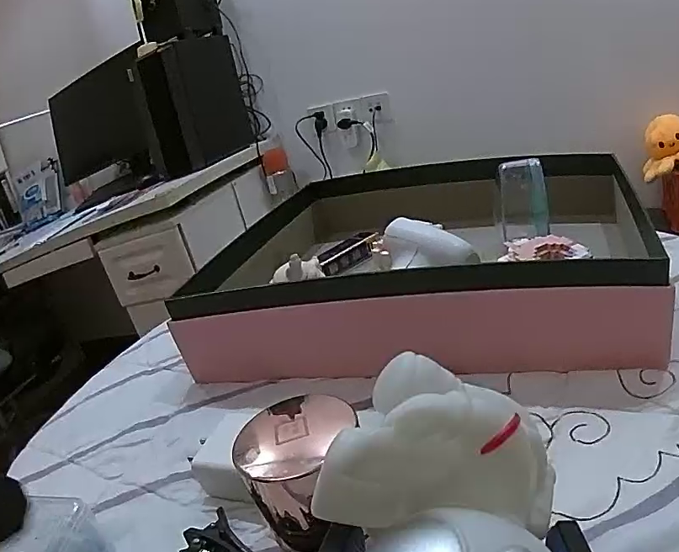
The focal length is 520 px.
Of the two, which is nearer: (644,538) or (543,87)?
(644,538)

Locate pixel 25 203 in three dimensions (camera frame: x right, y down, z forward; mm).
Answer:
(-1396, -405, 1990)

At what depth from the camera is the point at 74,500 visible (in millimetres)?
197

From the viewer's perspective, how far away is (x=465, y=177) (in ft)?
1.42

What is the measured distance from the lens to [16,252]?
4.722ft

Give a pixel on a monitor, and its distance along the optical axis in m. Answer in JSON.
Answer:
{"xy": [99, 122], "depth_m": 1.554}

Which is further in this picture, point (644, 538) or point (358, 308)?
point (358, 308)

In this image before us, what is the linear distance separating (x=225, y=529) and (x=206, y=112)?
4.259 feet

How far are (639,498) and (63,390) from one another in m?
2.12

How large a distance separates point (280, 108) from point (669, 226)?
1.11 metres

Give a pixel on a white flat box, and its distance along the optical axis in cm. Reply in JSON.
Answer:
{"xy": [218, 452], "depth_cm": 21.3}

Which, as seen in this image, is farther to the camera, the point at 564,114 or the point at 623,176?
the point at 564,114

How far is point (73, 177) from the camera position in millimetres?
1681

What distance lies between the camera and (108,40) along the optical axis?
160.0 cm

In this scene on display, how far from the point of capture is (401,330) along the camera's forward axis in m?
0.25

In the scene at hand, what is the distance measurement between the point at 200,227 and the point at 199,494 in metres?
1.06

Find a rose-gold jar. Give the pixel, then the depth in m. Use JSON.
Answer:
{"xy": [283, 469], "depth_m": 0.152}

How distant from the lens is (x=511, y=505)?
93 millimetres

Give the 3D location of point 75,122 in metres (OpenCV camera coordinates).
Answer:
(-0.926, -0.576, 1.588)

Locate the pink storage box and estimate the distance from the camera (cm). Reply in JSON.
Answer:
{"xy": [429, 332], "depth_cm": 24.5}

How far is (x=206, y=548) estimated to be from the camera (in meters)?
0.17
